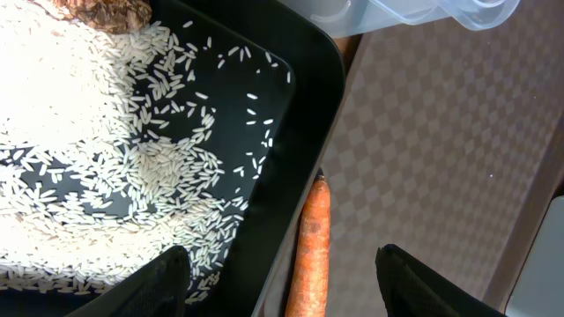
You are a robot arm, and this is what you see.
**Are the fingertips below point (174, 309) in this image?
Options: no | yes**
no

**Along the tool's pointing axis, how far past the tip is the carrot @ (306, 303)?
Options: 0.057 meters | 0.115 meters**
0.057 meters

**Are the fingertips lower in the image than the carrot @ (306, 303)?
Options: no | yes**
no

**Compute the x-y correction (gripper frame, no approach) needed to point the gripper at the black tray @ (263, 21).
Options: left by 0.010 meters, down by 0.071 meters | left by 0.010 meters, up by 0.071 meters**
left by 0.010 meters, up by 0.071 meters

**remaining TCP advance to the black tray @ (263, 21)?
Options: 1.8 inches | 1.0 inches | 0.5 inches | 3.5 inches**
3.5 inches

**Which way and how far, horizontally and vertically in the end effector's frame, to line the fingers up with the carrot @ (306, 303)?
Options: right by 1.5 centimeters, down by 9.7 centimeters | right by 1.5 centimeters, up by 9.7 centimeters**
right by 1.5 centimeters, down by 9.7 centimeters

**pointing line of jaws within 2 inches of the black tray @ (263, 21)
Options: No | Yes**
No

